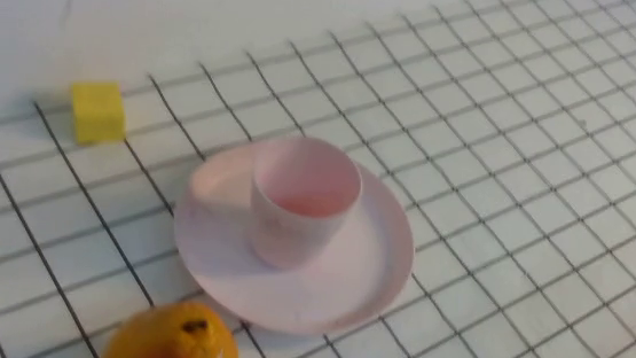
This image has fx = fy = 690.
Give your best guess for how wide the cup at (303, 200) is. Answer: About 7 centimetres across.
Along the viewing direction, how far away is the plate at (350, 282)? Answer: Depth: 54 centimetres.
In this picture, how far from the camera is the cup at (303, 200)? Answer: It's roughly 53 centimetres from the lens.
